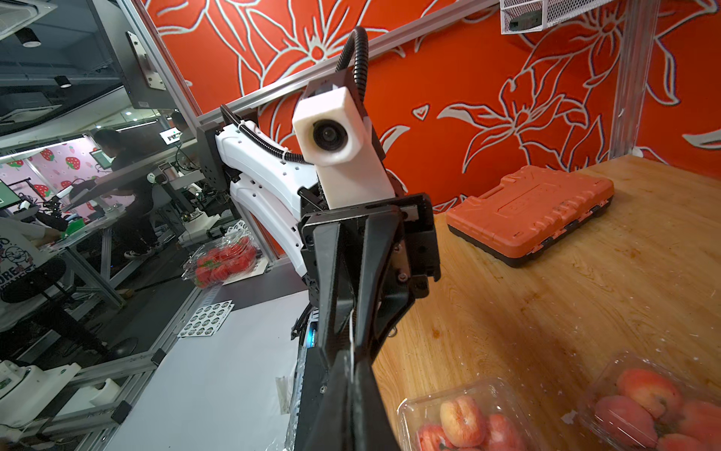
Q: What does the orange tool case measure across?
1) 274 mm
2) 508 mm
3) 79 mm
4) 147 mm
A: 1)
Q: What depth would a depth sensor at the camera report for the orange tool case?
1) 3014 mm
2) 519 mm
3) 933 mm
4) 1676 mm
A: 2)
